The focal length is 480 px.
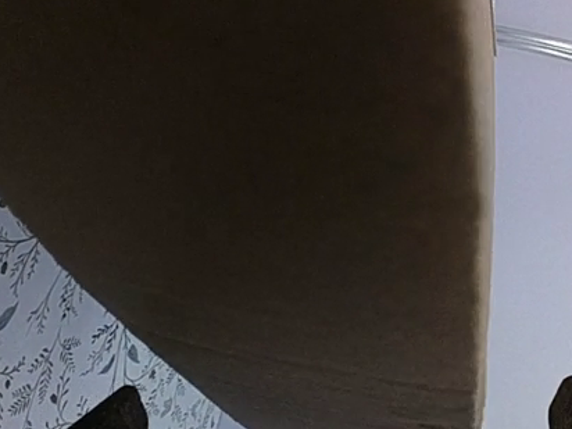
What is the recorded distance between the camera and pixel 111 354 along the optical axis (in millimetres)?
415

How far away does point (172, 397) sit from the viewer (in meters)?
0.563

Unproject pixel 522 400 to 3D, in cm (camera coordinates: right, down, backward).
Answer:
(38.3, 32.0, -68.1)

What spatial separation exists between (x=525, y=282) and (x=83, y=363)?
27.24 inches

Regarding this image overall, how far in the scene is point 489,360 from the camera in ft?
2.349

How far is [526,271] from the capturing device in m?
0.748

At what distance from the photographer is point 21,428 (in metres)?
0.300

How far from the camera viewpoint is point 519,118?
0.838m

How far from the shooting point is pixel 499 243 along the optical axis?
2.535 feet

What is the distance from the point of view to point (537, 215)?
774 mm

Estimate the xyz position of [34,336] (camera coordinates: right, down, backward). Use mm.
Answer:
(-185, 91, -308)

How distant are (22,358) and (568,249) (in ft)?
2.707

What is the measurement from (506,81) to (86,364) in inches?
34.94

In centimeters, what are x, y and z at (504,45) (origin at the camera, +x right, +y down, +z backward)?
(46.3, -35.9, -88.8)

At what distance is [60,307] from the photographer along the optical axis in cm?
33.2

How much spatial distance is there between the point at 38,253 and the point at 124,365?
0.611 ft
